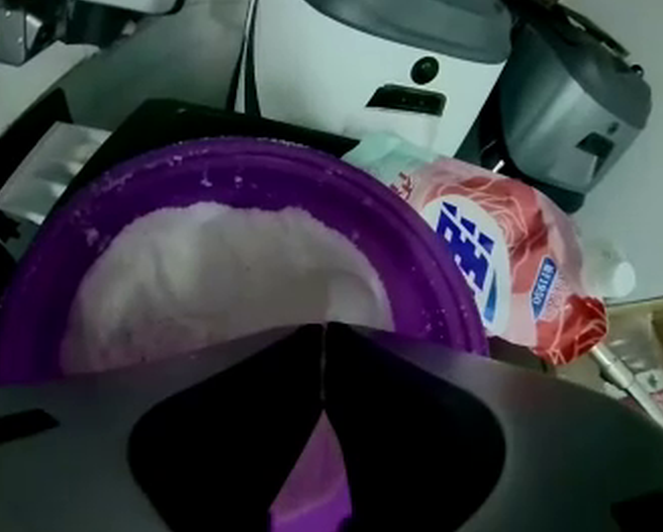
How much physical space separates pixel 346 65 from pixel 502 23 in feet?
1.029

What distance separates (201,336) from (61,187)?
0.330m

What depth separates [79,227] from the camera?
0.098 meters

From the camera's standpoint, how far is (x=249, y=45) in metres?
0.526

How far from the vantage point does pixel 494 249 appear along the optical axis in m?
0.218

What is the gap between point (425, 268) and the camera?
0.455ft

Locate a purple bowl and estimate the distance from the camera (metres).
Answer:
(77, 243), 0.100 metres

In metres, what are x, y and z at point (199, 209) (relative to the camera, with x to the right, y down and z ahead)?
(-0.068, -0.027, 0.146)

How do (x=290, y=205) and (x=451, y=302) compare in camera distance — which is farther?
(x=290, y=205)

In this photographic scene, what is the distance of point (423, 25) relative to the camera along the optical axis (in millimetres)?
358

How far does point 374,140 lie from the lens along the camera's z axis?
0.298 m

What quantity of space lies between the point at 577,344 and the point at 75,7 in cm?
46.4

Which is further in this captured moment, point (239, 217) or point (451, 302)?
point (239, 217)

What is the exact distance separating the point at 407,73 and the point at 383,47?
0.227 feet

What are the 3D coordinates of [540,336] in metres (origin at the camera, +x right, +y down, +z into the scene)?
(0.156, 0.061, 0.214)

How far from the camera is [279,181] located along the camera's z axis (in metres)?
0.146

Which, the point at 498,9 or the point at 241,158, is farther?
the point at 498,9

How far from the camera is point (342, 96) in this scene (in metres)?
0.461
